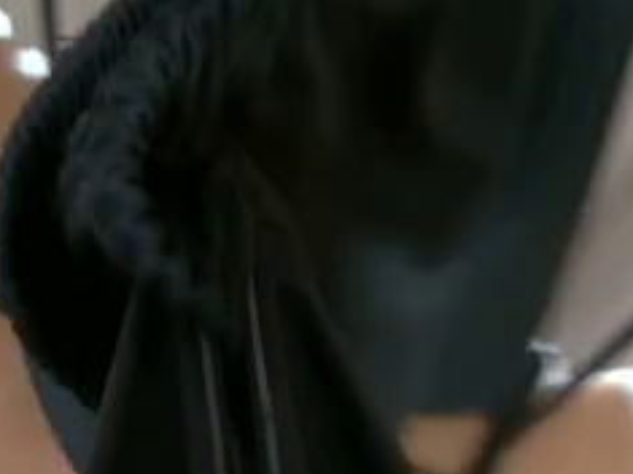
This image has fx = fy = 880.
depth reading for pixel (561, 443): 4.5 feet
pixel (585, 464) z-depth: 4.5 feet
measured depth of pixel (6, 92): 5.0 feet
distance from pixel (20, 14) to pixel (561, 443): 3.6 feet
